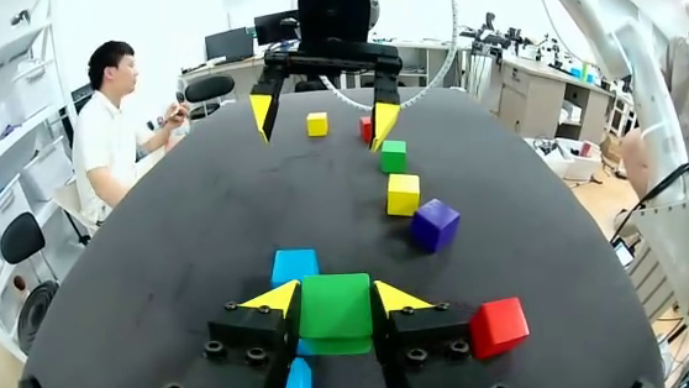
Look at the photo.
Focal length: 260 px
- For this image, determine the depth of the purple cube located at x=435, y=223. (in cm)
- Depth: 20.3 cm.
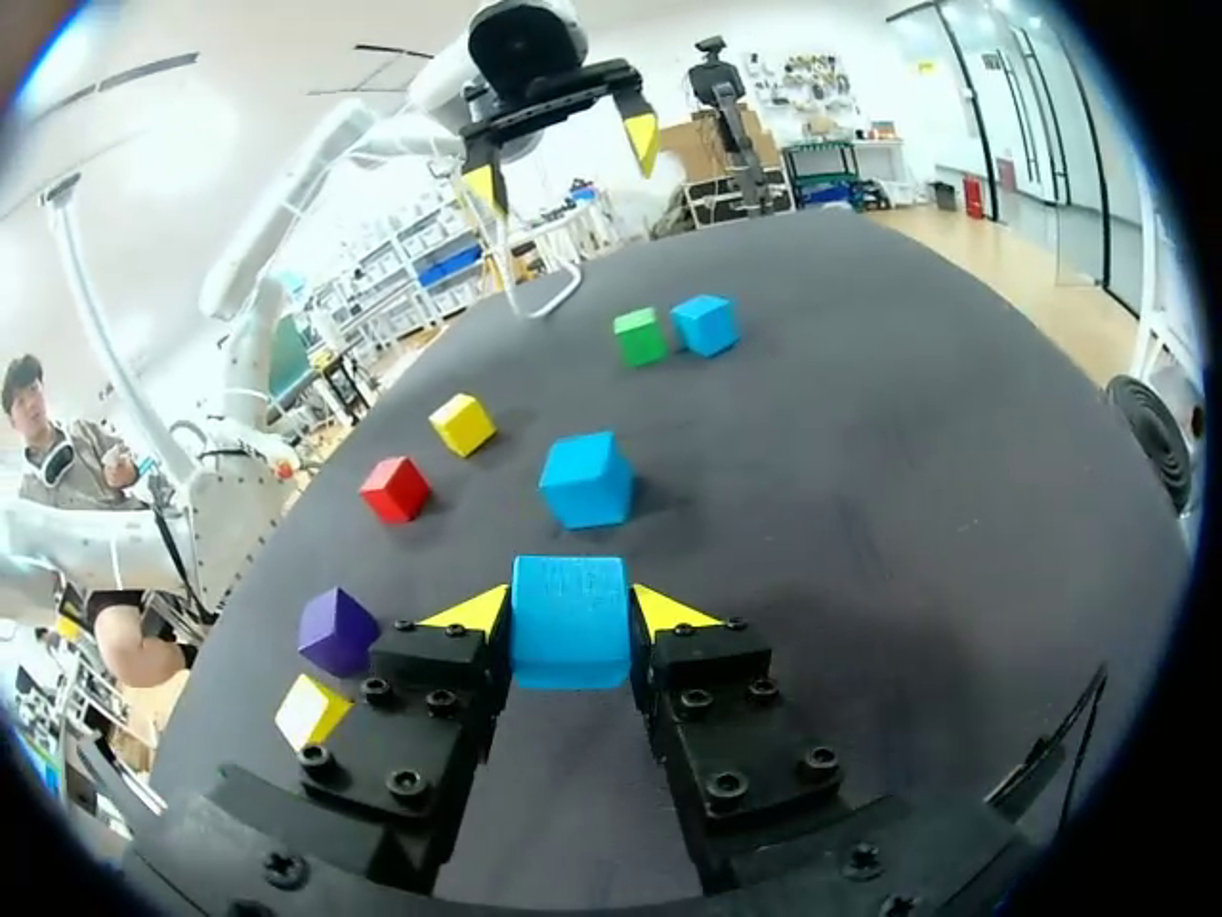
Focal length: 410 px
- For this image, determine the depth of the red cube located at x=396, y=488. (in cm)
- Depth: 23.1 cm.
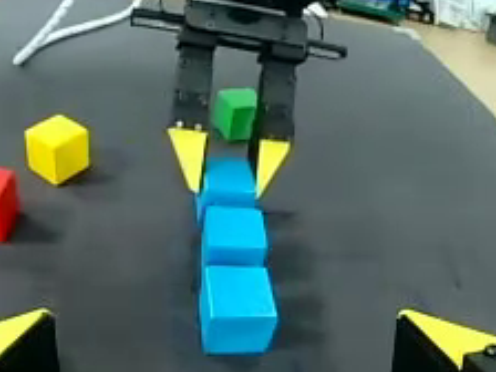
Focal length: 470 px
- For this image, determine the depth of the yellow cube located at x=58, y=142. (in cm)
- Depth: 27.4 cm.
